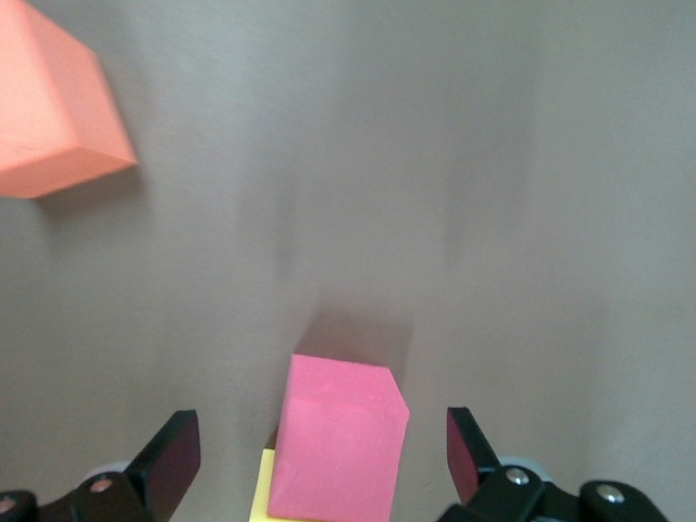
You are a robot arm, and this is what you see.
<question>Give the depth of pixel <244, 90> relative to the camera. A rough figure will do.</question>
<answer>Pixel <244, 90> lies at roughly 23 centimetres from the camera.</answer>
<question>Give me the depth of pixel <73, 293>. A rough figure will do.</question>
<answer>The distance from the camera to pixel <73, 293> is 23 centimetres.</answer>
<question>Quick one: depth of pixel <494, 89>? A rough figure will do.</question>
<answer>Pixel <494, 89> sits 24 centimetres from the camera.</answer>
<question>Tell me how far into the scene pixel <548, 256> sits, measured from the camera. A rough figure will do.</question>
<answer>In camera coordinates, pixel <548, 256> has a depth of 25 centimetres.</answer>
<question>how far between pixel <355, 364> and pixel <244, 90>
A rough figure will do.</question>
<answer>The actual distance between pixel <355, 364> and pixel <244, 90> is close to 17 centimetres.</answer>
